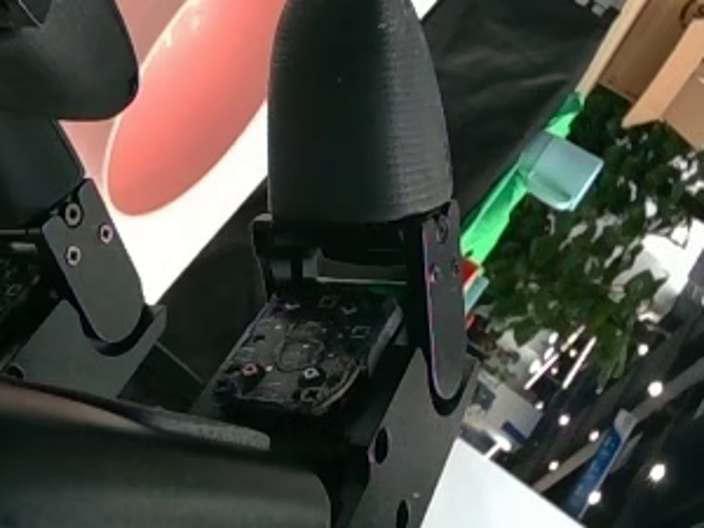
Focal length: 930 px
### Hey, which is nearer the camera, the surface at (205, 327) or the surface at (531, 404)?
the surface at (205, 327)

### The surface at (695, 402) is how far from the camera?
around 4.78 m

### Camera-wise, the surface at (508, 69) or the surface at (547, 231), which is closer?
the surface at (508, 69)

### Which is closer to the camera if you compare the surface at (559, 1) and the surface at (637, 456)?
the surface at (559, 1)

